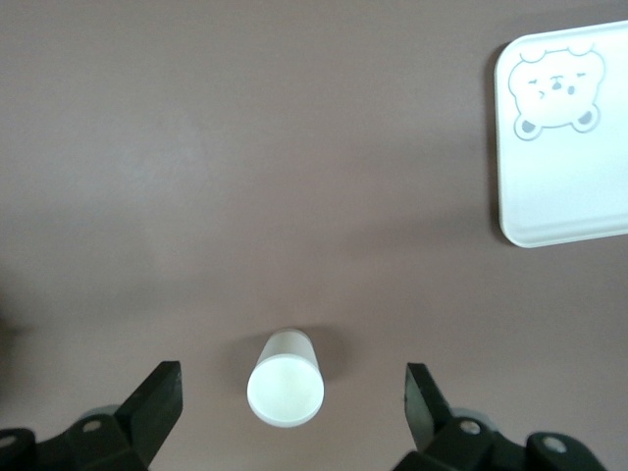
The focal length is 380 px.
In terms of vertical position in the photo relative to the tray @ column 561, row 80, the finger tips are further down.
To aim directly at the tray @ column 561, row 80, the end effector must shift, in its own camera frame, up.
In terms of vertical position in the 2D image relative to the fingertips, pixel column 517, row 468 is further down.
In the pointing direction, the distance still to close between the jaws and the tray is 25.4 centimetres.
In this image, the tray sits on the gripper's right.
